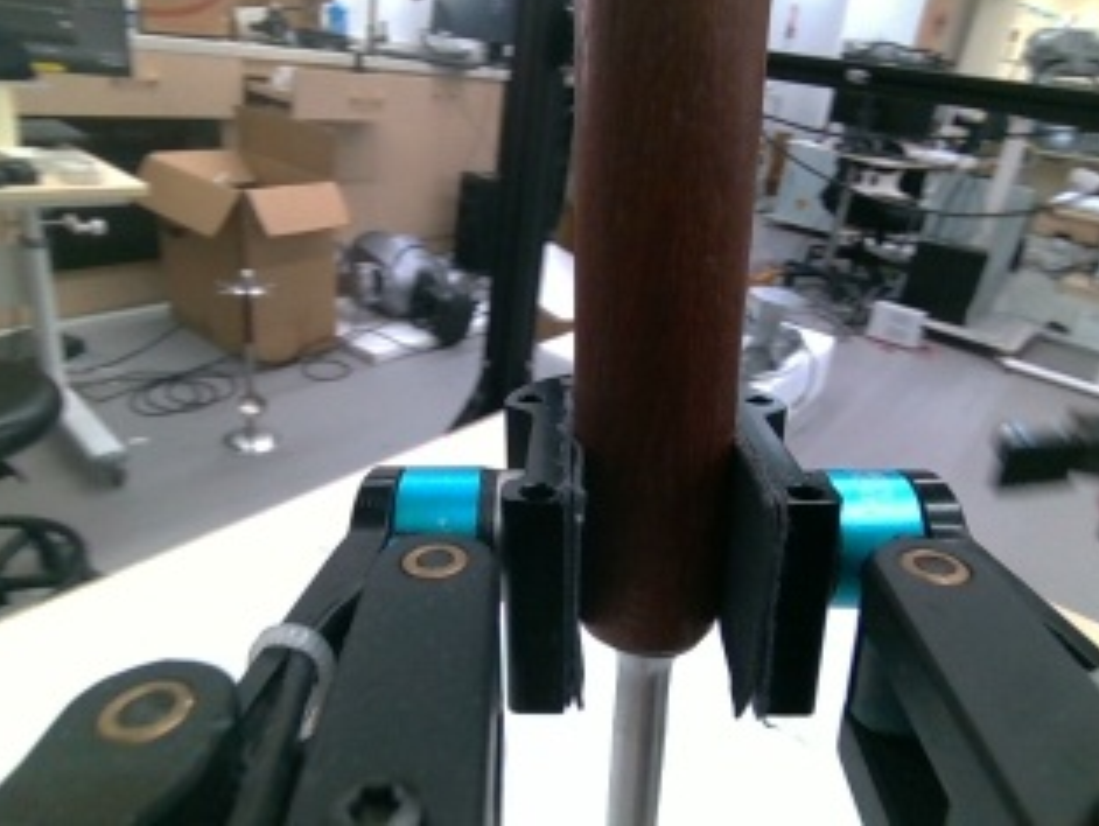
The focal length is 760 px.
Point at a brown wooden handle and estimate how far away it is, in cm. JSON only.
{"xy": [670, 40], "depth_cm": 7.6}
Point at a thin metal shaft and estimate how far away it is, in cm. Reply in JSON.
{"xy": [642, 673], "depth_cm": 9.9}
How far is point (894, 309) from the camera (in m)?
3.142
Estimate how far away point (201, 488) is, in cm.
167.9
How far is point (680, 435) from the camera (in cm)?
8.7
